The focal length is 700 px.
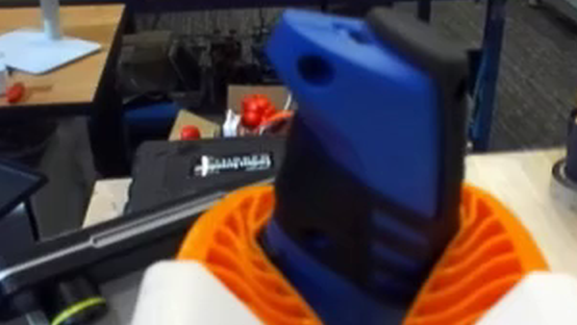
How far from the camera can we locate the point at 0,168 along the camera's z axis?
3.002ft

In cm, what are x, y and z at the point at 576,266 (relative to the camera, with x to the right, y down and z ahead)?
(31.6, 11.5, 75.1)

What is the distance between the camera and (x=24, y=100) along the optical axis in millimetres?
1429

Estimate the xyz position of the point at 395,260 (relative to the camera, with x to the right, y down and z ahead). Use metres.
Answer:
(0.022, 0.020, 0.145)

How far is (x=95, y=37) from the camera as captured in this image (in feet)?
5.652

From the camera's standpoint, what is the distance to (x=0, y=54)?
5.326 feet

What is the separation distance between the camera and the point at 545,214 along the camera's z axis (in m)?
0.837

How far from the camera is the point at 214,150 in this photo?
93.8cm

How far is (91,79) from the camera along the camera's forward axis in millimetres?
1521

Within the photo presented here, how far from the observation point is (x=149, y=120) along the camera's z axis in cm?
252.0

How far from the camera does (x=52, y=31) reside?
167.2 centimetres
